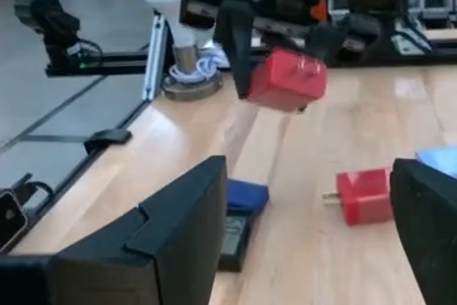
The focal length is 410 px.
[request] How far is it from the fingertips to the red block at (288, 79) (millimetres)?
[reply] approx. 196 millimetres
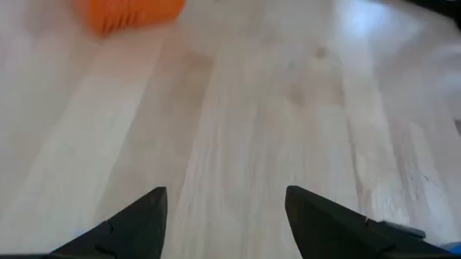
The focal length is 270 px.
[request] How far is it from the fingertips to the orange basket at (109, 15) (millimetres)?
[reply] approx. 188 millimetres
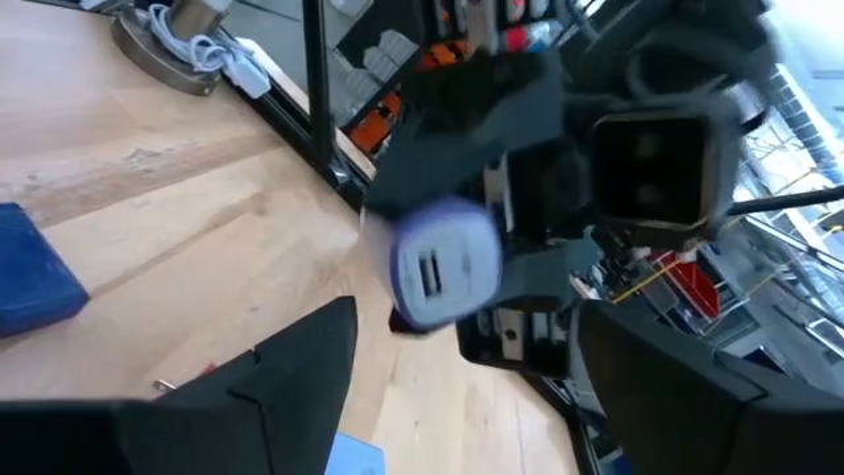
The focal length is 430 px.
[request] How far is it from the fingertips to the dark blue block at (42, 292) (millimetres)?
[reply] approx. 200 millimetres
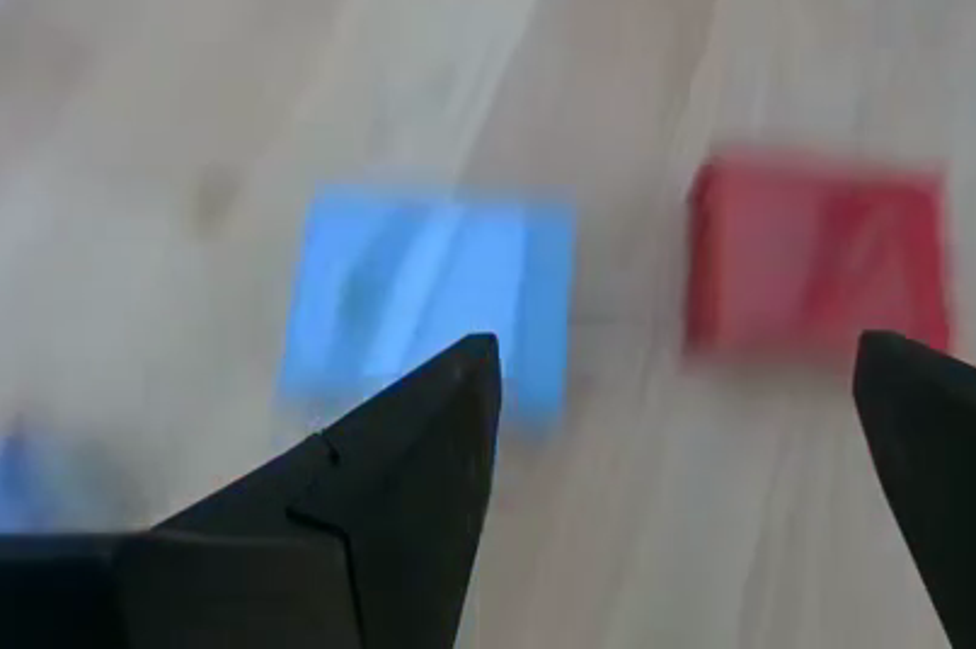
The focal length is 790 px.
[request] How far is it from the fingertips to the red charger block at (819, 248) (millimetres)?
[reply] approx. 74 millimetres
